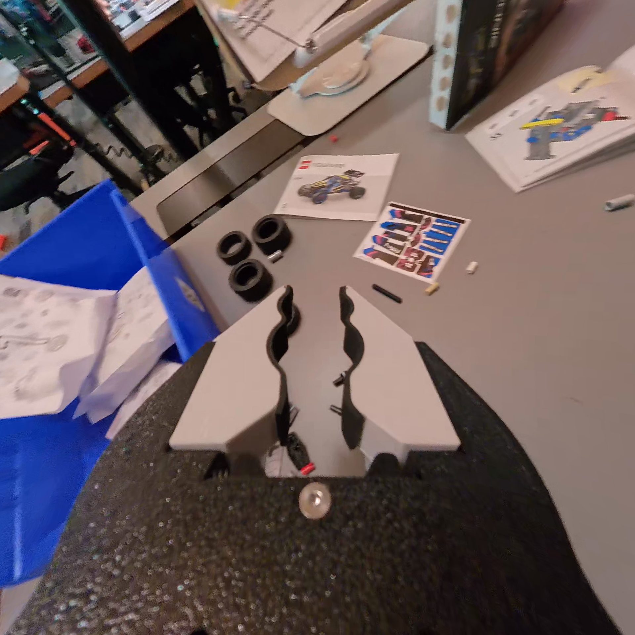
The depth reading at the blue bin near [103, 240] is 33 cm.
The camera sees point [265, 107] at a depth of 47 cm.
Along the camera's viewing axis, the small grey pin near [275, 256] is 30 cm out.
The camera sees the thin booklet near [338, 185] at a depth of 33 cm.
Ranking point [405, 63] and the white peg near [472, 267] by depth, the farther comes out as point [405, 63].
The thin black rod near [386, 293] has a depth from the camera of 25 cm.
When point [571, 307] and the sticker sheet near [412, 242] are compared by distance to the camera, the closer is point [571, 307].
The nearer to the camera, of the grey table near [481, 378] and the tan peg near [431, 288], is the grey table.
